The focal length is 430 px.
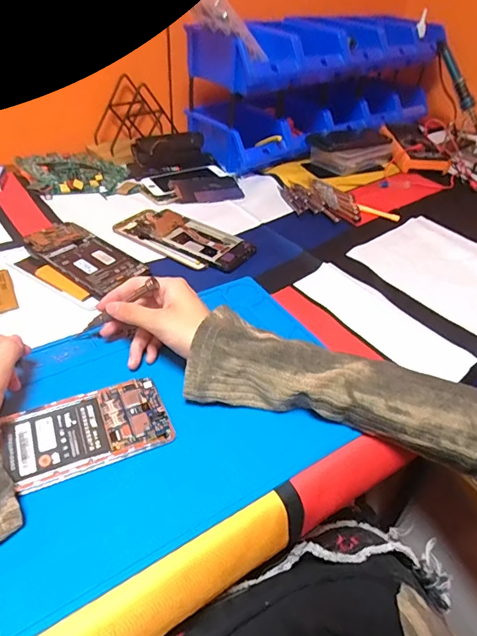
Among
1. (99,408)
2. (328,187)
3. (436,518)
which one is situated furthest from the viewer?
(436,518)

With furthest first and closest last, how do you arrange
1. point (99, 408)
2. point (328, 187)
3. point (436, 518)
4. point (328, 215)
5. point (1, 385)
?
1. point (436, 518)
2. point (328, 187)
3. point (328, 215)
4. point (99, 408)
5. point (1, 385)

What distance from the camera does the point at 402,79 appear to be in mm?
1006

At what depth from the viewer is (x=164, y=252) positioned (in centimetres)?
54.4

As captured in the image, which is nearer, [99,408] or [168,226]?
[99,408]

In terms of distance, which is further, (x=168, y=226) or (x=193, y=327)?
(x=168, y=226)

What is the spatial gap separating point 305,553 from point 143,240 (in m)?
0.398

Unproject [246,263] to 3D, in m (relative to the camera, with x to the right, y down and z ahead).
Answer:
(0.010, -0.068, 0.541)

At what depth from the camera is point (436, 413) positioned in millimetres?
326

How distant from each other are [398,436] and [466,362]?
0.149 m

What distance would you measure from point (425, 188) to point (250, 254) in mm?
394

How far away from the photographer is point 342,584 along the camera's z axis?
0.336 m

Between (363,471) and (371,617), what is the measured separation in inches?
3.89

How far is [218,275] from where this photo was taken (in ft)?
1.729

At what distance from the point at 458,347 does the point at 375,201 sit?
345 mm

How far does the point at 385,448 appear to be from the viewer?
0.364 metres

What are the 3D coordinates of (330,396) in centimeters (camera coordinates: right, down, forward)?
(7.3, 6.2, 34.4)

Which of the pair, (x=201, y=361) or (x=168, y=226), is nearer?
(x=201, y=361)

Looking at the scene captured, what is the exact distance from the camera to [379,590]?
1.114ft

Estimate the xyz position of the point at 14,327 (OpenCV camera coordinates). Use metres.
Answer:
(-0.221, 0.009, 0.427)

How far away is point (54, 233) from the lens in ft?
1.763

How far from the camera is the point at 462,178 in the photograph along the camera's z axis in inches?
30.77

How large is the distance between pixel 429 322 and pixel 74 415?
0.372 meters
